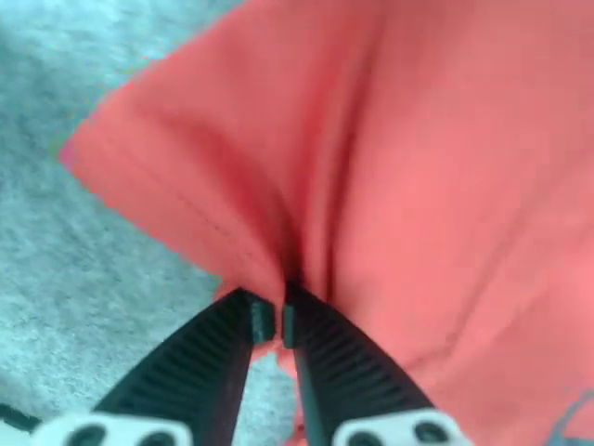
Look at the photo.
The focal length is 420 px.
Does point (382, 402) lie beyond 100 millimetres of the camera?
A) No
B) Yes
A
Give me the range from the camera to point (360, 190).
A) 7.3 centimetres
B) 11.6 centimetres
B
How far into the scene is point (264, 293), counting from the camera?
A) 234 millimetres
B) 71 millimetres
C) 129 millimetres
C
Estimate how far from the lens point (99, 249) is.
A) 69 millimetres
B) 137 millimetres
B
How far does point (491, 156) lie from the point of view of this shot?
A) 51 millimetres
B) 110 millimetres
B
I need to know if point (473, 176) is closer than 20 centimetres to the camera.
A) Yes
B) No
A
